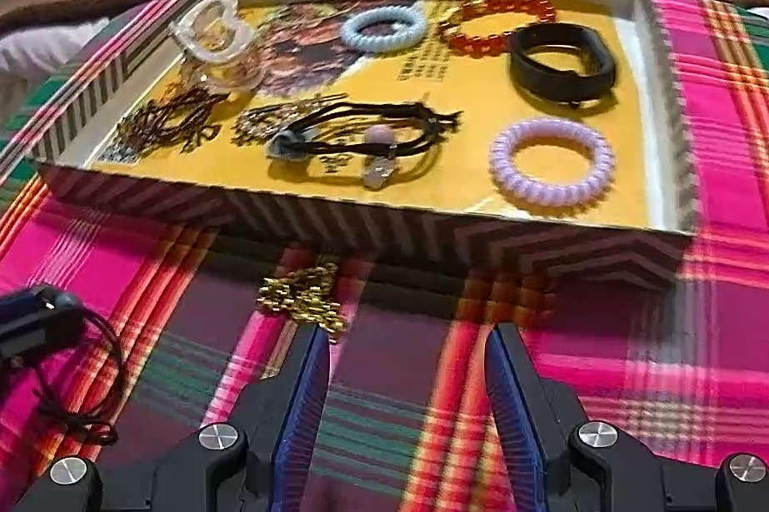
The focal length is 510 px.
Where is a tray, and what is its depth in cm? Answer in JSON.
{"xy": [446, 217], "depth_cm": 16.7}
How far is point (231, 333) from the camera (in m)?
0.186
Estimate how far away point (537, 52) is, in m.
0.278
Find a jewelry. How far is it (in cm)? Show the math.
Pixel: (511, 180)
Edge pixels: (490, 155), (613, 170)
Apparent span = sqrt((613 - 490)^2 + (170 - 155)^2) = 124 px
Real span ≈ 5.3 cm
Depth = focal length * real span / apparent span = 510 * 5.3 / 124 = 21.8 cm
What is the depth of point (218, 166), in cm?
24.7
